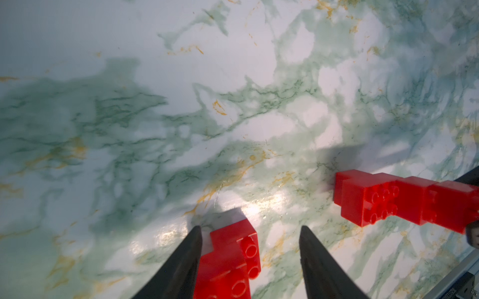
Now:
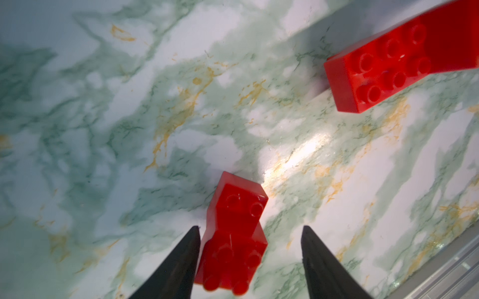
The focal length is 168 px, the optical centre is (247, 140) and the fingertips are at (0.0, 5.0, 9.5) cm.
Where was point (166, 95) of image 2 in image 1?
[227, 160]
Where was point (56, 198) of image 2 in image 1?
[91, 218]
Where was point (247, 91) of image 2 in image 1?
[281, 176]
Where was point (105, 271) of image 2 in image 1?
out of view
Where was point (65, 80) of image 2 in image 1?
[162, 123]
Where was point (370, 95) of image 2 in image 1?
[371, 218]
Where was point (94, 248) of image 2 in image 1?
[95, 281]
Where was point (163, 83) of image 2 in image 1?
[229, 150]
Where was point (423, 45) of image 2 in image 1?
[398, 197]
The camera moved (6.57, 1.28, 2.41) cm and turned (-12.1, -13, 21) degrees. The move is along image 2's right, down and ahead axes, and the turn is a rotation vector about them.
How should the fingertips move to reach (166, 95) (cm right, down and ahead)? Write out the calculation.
In image 1: (227, 160)
Lens distortion: small
Without the rotation = (227, 160) rotated by (12.1, 13, -21) degrees = (267, 124)
Shift in x = 267 - 166 = 101 px
Pixels from centre = 267 - 247 = 20 px
Depth = (focal length * move right - pixels from centre * move ahead) / shift = (168 * 6.57 - 20 * 2.41) / 101 = (1103.76 - 48.2) / 101 = 1055.56 / 101 = 10.5 cm
Right of the camera ≈ -5.0 cm
Down from the camera ≈ -2.6 cm
From the fingertips = (right, down, depth) - fingertips = (-5.0, -2.6, 10.5) - (0.0, 5.0, 9.5) = (-5.0, -7.6, 1.0) cm
Between the fingers? no
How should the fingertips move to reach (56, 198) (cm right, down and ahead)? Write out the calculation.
In image 1: (91, 218)
Lens distortion: small
Without the rotation = (91, 218) rotated by (12.1, 13, -21) degrees = (182, 204)
Shift in x = 182 - 56 = 126 px
Pixels from centre = 182 - 247 = -65 px
Depth = (focal length * move right - pixels from centre * move ahead) / shift = (168 * 6.57 - (-65) * 2.41) / 126 = (1103.76 - (-156.65)) / 126 = 1260.41 / 126 = 10.0 cm
Right of the camera ≈ -11.4 cm
Down from the camera ≈ 3.3 cm
From the fingertips = (right, down, depth) - fingertips = (-11.4, 3.3, 10.0) - (0.0, 5.0, 9.5) = (-11.4, -1.7, 0.5) cm
Between the fingers? no
